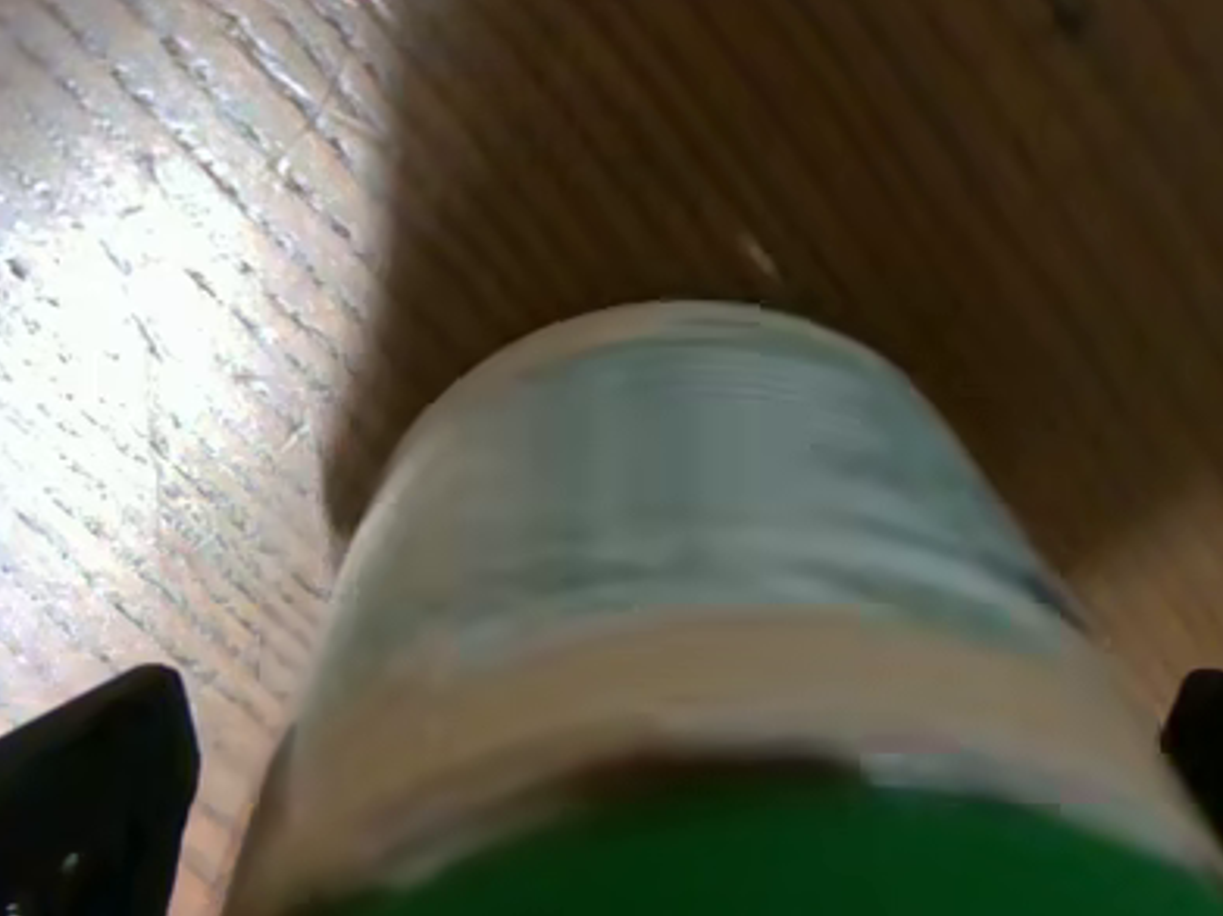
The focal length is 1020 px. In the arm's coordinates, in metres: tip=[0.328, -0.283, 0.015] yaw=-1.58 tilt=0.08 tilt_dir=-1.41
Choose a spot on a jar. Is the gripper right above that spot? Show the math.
Jar: at (708, 523)
Where the gripper would land: (642, 570)
Offset right in the picture ≈ 0.003 m
Offset up in the picture ≈ 0.028 m
Picture right, in the arm's axes = (cos(yaw), sin(yaw)) = (cos(-1.58), sin(-1.58)) = (-0.009, -1.000)
Picture up, in the arm's axes = (-sin(yaw), cos(yaw)) = (1.000, -0.009)
Move = offset right × picture right + offset up × picture up = 0.003 × (-0.009, -1.000) + 0.028 × (1.000, -0.009) = (0.028, -0.003) m
Target = tip + move = (0.328, -0.283) + (0.028, -0.003) = (0.356, -0.286) m
Length of the move = √(0.028² + (-0.003)²) = 0.028 m
Lined up (within 0.02 m)? 0.028 ≥ 0.02, so no
